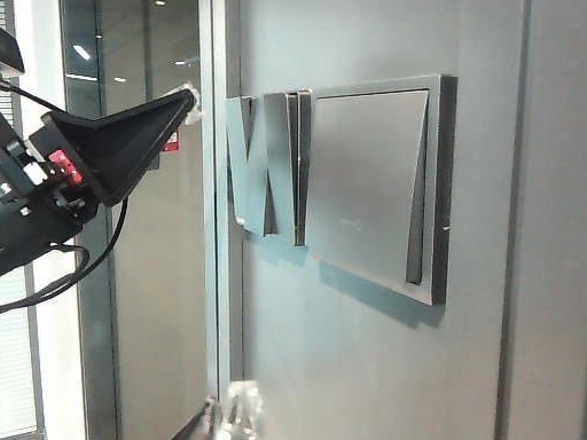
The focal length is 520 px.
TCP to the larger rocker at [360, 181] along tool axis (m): 0.14
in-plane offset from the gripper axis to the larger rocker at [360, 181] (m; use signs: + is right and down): 0.04, 0.03
